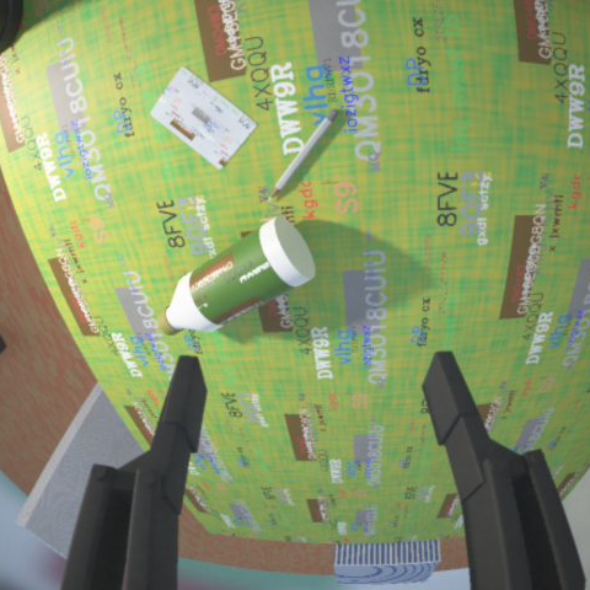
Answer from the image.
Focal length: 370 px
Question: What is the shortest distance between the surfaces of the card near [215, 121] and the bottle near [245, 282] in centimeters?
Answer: about 6.4cm

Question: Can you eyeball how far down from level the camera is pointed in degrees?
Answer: about 56°

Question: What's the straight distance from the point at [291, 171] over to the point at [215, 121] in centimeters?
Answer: about 8.0cm

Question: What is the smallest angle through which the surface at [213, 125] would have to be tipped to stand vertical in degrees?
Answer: about 90°

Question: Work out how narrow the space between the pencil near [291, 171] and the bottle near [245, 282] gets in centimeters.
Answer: about 1.8cm

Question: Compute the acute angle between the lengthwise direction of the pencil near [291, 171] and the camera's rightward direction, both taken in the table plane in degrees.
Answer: about 55°

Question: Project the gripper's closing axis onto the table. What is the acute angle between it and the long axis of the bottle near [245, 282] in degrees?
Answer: about 35°

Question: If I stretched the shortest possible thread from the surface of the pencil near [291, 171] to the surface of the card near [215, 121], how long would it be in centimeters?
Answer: about 4.3cm

